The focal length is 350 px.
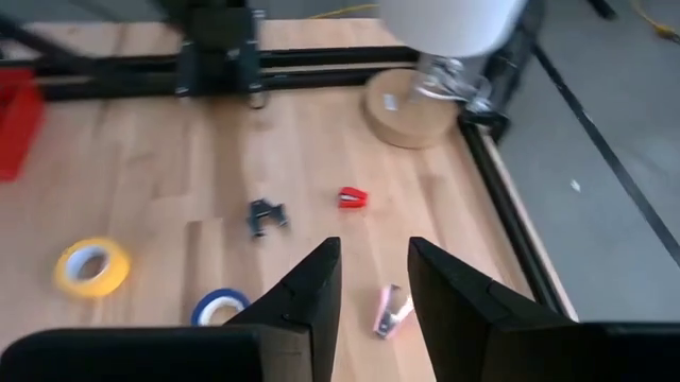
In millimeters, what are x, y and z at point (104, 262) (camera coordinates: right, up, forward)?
(-275, -81, 390)

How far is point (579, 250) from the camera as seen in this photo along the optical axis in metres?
1.490

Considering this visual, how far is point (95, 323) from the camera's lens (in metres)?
0.363

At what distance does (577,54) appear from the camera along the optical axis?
89.50 inches

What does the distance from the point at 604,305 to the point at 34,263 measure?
5.732 ft

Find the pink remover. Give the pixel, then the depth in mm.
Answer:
(392, 311), 394 mm

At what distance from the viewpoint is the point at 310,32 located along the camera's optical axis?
0.655 metres

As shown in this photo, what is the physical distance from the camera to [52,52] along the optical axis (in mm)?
448

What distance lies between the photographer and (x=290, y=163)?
1.617 ft

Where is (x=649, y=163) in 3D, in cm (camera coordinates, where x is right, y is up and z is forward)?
(161.2, 14.7, 180.6)

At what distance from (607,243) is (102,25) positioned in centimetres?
192.0

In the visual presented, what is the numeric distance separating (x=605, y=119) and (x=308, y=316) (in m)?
2.456

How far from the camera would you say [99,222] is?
42.0 centimetres

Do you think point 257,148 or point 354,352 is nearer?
point 354,352

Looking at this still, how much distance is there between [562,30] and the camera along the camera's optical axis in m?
2.411

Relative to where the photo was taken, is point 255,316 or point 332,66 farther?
point 332,66

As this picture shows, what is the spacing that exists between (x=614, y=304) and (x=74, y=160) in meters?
1.790
